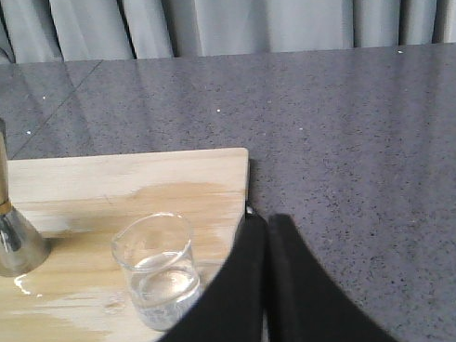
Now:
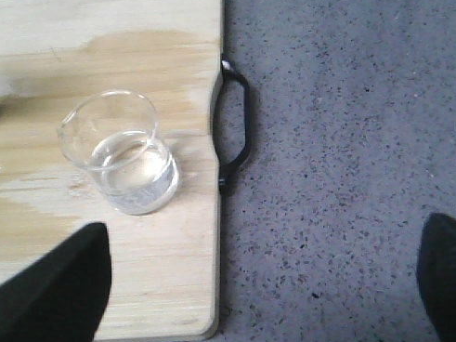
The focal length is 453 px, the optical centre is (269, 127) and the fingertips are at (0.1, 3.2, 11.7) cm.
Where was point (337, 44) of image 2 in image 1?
[345, 197]
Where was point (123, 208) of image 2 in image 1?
[151, 323]
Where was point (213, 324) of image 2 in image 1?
out of view
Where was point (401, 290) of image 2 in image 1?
out of view
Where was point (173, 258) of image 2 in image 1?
out of view
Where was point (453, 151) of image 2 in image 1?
[453, 287]
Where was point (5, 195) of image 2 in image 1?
[48, 312]
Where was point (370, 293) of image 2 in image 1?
out of view
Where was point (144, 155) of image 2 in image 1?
[176, 274]
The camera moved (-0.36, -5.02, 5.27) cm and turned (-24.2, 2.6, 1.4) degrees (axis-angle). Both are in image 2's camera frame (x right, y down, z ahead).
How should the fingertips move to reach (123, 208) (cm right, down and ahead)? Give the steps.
In image 1: (151, 323)
Lens distortion: small
Without the rotation = (151, 323) rotated by (24.2, -2.6, -1.4) degrees = (142, 124)
Shift in y = 124 - 208 = -84 px
Pixels from centre = 124 - 127 = -3 px
Depth = (focal length × move down - pixels from centre × move ahead) / shift = (453 × (-5.02) - (-3) × 5.27) / (-84) = (-2274.06 - (-15.81)) / (-84) = -2258.25 / (-84) = 26.9 cm
Right of the camera = (x - centre x) × depth / focal length = (123 - 269) × 26.9 / 453 = -8.7 cm
Down from the camera = (y - centre y) × depth / focal length = (208 - 127) × 26.9 / 453 = 4.8 cm
From the fingertips = (right, down, depth) - fingertips = (-8.7, 4.8, 26.9) - (0.1, 3.2, 11.7) = (-8.8, 1.6, 15.2) cm
Between the fingers? no
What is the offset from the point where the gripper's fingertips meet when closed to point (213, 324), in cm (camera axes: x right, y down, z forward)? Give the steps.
In image 1: out of view, so can't triangulate
Depth ≈ 23.1 cm
Right of the camera = (x - centre x) × depth / focal length = (213 - 269) × 23.1 / 453 = -2.9 cm
Down from the camera = (y - centre y) × depth / focal length = (324 - 127) × 23.1 / 453 = 10.0 cm
From the fingertips = (right, down, depth) - fingertips = (-2.9, 10.0, 23.1) - (0.1, 3.2, 11.7) = (-3.0, 6.8, 11.4) cm
Between the fingers? no
